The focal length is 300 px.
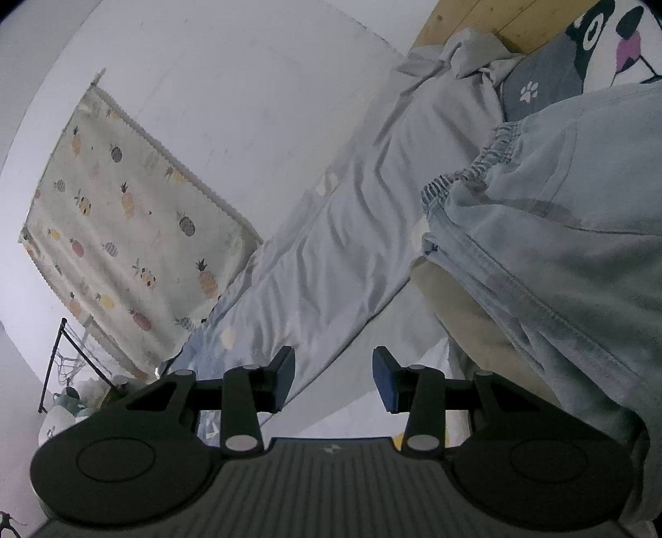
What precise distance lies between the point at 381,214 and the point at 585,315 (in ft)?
2.084

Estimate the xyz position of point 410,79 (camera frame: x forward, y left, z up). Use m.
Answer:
(0.853, -0.263, 0.671)

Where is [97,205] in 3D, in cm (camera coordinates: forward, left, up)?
(127.7, 125.8, 40.5)

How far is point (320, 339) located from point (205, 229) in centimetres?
90.8

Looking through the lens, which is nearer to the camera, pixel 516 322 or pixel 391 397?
pixel 391 397

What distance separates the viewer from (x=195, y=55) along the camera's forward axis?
111.8 cm

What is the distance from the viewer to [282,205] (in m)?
1.299

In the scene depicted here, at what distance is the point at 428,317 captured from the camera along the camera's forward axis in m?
0.423

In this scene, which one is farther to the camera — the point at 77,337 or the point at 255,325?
the point at 77,337

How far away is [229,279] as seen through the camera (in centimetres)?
135.9

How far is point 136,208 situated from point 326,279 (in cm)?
114.0

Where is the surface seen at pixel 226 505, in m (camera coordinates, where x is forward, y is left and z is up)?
(0.038, 0.017, -0.036)

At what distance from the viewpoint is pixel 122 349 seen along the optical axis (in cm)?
147.0

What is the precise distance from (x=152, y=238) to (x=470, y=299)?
1.482 meters

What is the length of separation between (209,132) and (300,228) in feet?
2.259

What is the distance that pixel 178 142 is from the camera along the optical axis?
1.230 m

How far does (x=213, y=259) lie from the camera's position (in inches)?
53.25

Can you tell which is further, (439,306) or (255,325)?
(255,325)

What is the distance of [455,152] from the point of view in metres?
0.589

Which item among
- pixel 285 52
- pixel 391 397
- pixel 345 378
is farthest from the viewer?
pixel 285 52

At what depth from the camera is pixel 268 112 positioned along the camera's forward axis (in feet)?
3.947

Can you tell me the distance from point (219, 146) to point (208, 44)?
0.584 meters

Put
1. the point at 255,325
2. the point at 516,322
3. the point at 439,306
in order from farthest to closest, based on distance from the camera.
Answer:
the point at 255,325
the point at 439,306
the point at 516,322
